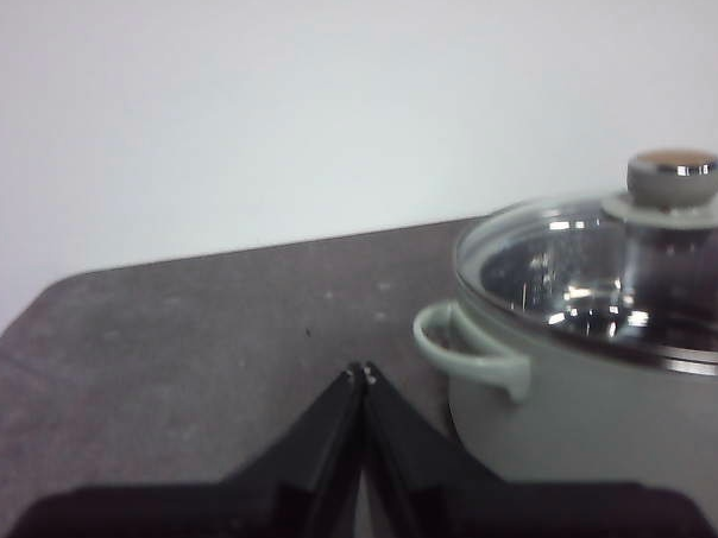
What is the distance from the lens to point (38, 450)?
1.359 feet

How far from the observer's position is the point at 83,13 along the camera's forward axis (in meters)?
0.649

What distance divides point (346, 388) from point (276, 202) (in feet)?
2.260

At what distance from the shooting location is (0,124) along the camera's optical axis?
67.9 cm

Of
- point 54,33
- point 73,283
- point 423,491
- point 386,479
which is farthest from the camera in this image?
point 73,283

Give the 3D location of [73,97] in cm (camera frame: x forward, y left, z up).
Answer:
(68.3, 35.8, 21.5)

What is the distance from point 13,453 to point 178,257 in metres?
0.404

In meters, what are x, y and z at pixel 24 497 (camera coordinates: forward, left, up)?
(0.370, 0.229, -0.157)

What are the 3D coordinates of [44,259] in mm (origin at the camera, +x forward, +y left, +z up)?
(752, 435, 13)

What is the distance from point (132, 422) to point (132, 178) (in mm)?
404

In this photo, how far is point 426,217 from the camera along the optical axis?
835mm

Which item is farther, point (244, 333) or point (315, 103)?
point (315, 103)

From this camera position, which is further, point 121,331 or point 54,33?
point 54,33

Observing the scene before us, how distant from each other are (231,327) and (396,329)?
17.6 centimetres

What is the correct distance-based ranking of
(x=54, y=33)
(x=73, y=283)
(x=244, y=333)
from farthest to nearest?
(x=73, y=283), (x=54, y=33), (x=244, y=333)

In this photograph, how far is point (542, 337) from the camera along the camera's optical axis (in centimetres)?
24.6

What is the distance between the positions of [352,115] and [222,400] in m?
0.454

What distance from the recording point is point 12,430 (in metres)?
0.441

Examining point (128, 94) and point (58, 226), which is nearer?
point (128, 94)

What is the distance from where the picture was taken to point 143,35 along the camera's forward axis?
66.9cm

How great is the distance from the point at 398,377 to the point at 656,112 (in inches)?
25.72

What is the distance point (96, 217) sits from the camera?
0.744 meters

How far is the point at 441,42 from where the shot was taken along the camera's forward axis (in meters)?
0.734
